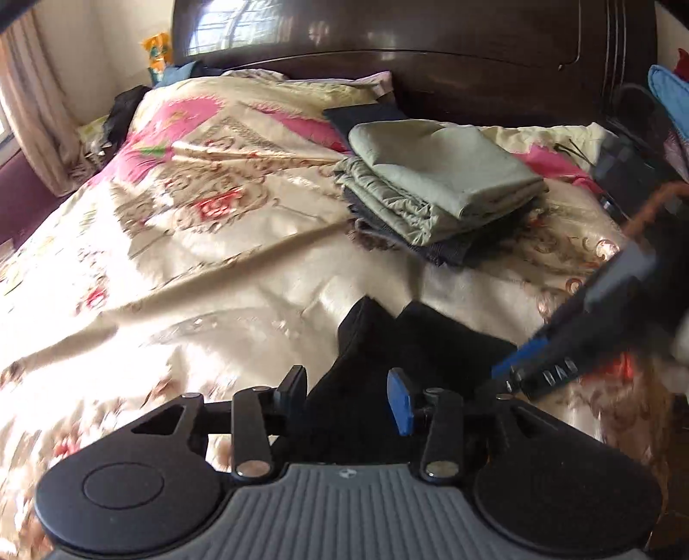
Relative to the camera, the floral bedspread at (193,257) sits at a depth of 38.8 cm.
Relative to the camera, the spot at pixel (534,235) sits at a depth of 33.4 cm.
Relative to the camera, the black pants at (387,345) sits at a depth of 25.4 cm.
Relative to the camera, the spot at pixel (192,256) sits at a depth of 39.2 cm.
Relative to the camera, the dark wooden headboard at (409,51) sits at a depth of 52.6 cm.
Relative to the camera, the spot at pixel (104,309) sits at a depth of 33.8 cm.
